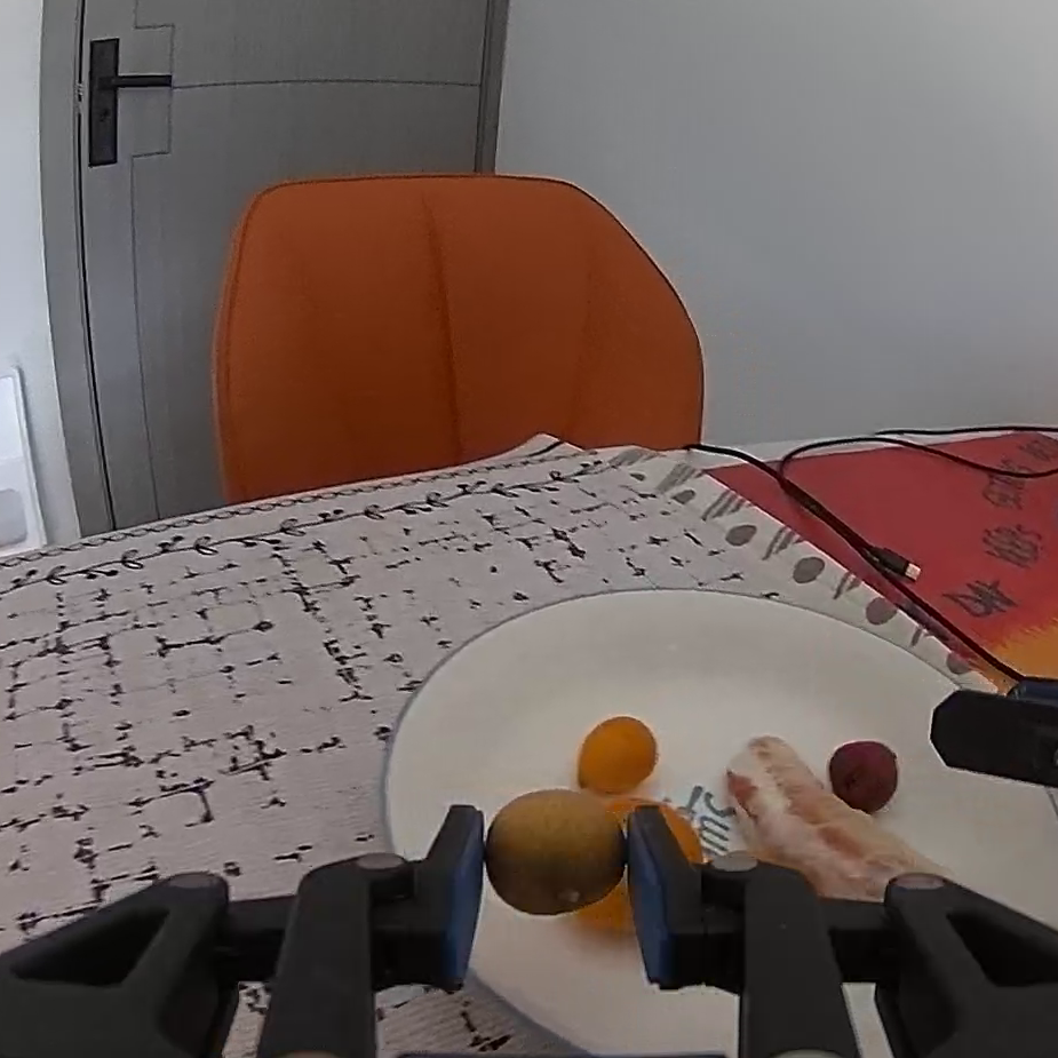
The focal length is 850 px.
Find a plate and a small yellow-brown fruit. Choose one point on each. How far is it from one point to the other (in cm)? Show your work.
Plate: at (712, 668), depth ≈ 31.3 cm
Small yellow-brown fruit: at (553, 843), depth ≈ 13.7 cm
Offset across the image ≈ 6.0 cm
Depth offset = 31.3 − 13.7 = 17.6 cm
Straight-line distance = √(offset across the image² + depth offset²) = √(6.0² + 17.6²) = 18.6 cm
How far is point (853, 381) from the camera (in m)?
0.998
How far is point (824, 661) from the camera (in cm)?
30.9
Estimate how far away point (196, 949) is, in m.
0.077
